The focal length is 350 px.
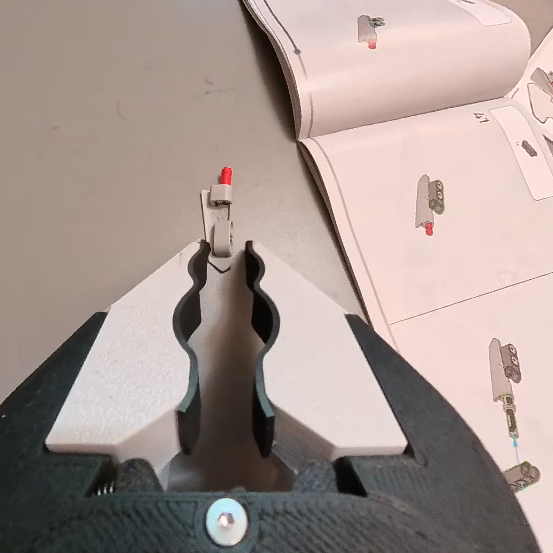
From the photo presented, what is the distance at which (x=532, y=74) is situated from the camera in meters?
0.230

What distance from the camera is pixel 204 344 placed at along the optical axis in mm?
141

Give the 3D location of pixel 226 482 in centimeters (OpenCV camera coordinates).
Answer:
(-2.0, 7.6, 13.0)

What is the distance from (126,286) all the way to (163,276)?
4.6cm

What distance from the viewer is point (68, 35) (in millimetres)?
165

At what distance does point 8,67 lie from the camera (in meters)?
0.152

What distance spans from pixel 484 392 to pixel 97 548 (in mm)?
163

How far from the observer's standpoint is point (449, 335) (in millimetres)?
168

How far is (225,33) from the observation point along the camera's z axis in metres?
0.188

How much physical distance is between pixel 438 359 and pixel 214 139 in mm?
142

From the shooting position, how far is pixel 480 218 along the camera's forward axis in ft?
0.618

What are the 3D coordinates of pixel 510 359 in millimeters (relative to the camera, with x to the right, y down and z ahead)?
(100, 36, 172)

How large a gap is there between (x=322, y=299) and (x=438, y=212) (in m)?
0.110

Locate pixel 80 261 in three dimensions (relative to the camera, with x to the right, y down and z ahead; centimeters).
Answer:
(-8.3, -0.6, 13.7)

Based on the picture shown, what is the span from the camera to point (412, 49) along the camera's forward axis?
0.604 feet

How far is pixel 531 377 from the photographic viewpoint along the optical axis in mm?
172

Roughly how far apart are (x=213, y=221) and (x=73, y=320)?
7.2 centimetres
